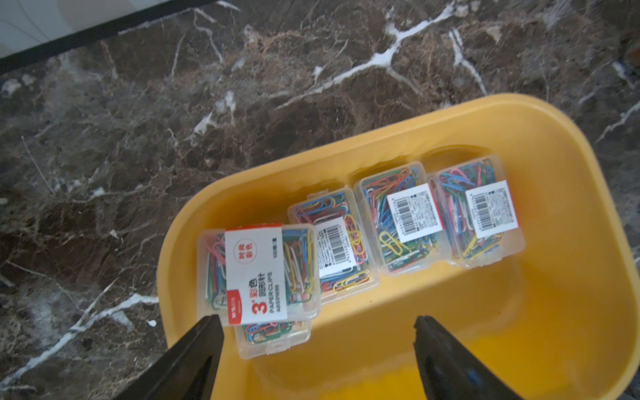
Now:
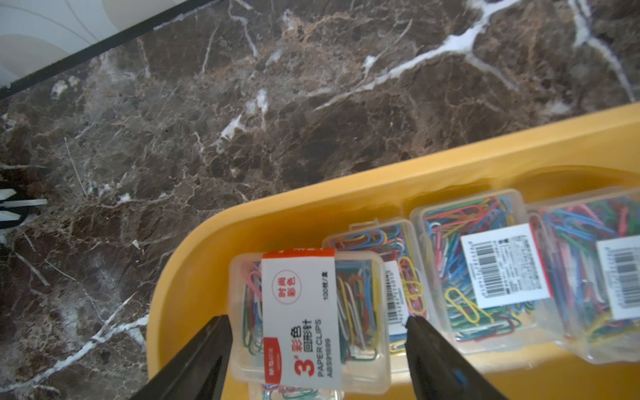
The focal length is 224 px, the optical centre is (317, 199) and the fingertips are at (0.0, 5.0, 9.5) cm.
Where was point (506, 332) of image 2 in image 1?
[419, 258]
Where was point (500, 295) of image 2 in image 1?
[413, 232]
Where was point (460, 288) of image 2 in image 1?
[389, 232]
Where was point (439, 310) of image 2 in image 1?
[376, 251]
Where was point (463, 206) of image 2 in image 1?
[387, 175]
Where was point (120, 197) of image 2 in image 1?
[93, 192]
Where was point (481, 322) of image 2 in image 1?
[404, 253]
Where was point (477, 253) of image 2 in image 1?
[397, 206]
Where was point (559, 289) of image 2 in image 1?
[448, 224]
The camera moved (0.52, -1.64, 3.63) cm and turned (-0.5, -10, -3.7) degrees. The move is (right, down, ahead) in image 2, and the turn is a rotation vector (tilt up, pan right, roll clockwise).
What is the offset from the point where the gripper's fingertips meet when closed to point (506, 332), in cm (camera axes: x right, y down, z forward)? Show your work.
Same point in image 1: (419, 258)
Lens distortion: small
Corrected for the turn = (419, 258) rotated by (0.5, 10, 3.7) degrees = (466, 270)
Parallax in y = 270 - 332 = -62 px
Pixels from centre = 270 - 199 = 71 px
Depth = (focal length × move down - pixels from centre × move ahead) / parallax = (224 × (-1.64) - 71 × 3.63) / (-62) = (-367.36 - 257.73) / (-62) = -625.09 / (-62) = 10.1 cm
Right of the camera ≈ 8.6 cm
Down from the camera ≈ 5.6 cm
From the fingertips = (right, down, depth) - fingertips = (8.6, 5.6, 10.1) - (0.0, 5.0, 9.5) = (8.6, 0.6, 0.6) cm
Would closing now pinch that exact spot? no
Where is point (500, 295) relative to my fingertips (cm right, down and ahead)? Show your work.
Same point in image 1: (413, 232)
Lens distortion: small
Corrected for the turn = (413, 232) rotated by (0.5, 10, 3.7) degrees = (461, 241)
Parallax in y = 241 - 295 = -54 px
Pixels from centre = 241 - 199 = 42 px
Depth = (focal length × move down - pixels from centre × move ahead) / parallax = (224 × (-1.64) - 42 × 3.63) / (-54) = (-367.36 - 152.46) / (-54) = -519.82 / (-54) = 9.6 cm
Right of the camera ≈ 7.9 cm
Down from the camera ≈ 3.8 cm
From the fingertips = (right, down, depth) - fingertips = (7.9, 3.8, 9.6) - (0.0, 5.0, 9.5) = (7.9, -1.2, 0.1) cm
Would closing now pinch that exact spot? no
